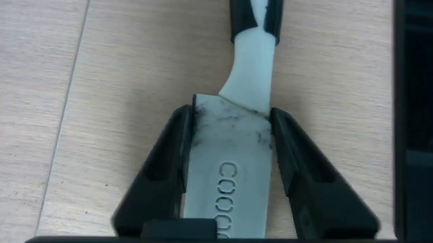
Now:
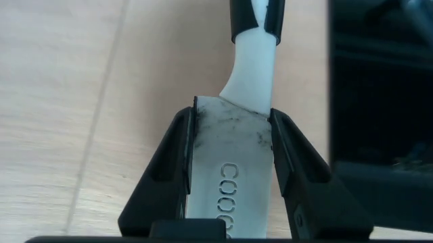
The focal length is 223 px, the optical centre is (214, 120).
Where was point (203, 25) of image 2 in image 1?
out of view
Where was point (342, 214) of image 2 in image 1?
on the gripper
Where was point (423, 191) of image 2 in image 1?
out of view
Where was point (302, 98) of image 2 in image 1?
[361, 69]
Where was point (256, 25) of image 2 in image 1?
moved
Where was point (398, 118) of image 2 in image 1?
out of view
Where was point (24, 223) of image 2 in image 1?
out of view
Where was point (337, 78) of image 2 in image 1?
[416, 38]
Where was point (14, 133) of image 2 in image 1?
out of view
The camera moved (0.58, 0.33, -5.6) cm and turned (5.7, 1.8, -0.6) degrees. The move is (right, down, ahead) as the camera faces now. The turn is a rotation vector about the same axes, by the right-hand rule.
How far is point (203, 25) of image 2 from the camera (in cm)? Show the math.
Same point in image 1: out of view, so can't triangulate
Depth by eye ~ 19.4 cm
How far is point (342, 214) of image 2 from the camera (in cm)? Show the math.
Same point in image 1: it moves with the camera, so can't triangulate
Depth by eye ~ 6.7 cm
